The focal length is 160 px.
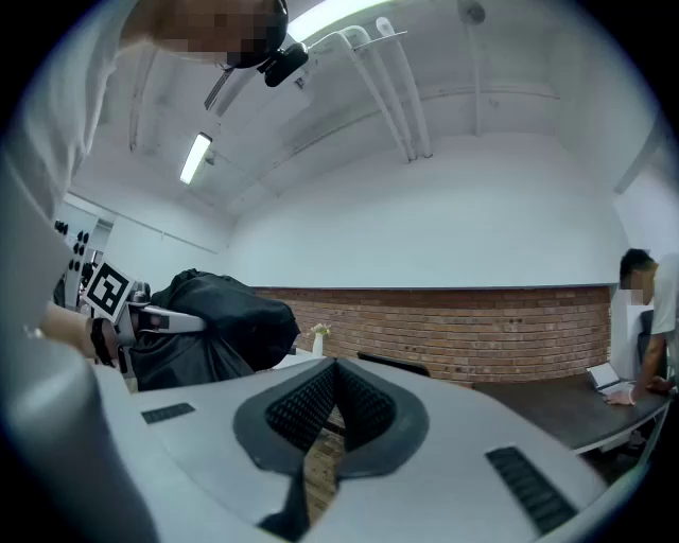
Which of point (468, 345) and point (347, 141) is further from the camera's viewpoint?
point (347, 141)

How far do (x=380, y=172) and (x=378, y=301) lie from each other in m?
1.33

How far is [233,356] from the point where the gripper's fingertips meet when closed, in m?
0.20

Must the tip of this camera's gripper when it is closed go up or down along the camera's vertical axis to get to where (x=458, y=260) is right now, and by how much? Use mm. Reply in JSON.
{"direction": "up", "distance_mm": 143}

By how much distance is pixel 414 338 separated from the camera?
43.60 inches

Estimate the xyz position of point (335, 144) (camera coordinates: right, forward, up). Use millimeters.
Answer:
(-49, 1553, 1473)

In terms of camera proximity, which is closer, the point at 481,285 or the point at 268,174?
the point at 481,285

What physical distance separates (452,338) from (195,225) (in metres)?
4.10

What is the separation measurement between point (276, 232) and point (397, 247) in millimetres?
1665

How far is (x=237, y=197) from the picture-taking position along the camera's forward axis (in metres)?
2.47

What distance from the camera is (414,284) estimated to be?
44.06 inches

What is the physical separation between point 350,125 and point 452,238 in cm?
149.1

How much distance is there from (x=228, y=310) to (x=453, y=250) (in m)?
1.30

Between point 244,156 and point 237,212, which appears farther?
point 237,212

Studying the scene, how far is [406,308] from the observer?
1200 millimetres

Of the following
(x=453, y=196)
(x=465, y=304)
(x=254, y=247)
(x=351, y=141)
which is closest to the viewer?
(x=465, y=304)

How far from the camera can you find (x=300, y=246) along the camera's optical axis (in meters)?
1.80

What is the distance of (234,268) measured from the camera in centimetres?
257.3

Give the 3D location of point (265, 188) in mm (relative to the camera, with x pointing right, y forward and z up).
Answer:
(-1159, 2205, 1325)

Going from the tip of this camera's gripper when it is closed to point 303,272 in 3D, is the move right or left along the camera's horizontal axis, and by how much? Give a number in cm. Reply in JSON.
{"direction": "left", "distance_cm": 37.9}

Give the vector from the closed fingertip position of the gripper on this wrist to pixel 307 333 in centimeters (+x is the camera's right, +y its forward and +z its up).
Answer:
(-34.1, 151.2, -58.9)

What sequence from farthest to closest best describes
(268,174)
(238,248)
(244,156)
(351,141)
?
1. (238,248)
2. (268,174)
3. (244,156)
4. (351,141)

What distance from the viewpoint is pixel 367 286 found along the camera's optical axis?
4.270 ft

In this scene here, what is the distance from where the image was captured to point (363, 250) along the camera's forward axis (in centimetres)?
139.4

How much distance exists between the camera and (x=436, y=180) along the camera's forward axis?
1.19 meters

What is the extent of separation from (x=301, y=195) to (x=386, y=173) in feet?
3.86

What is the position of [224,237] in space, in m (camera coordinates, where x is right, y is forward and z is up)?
(-2.401, 2.871, 0.747)
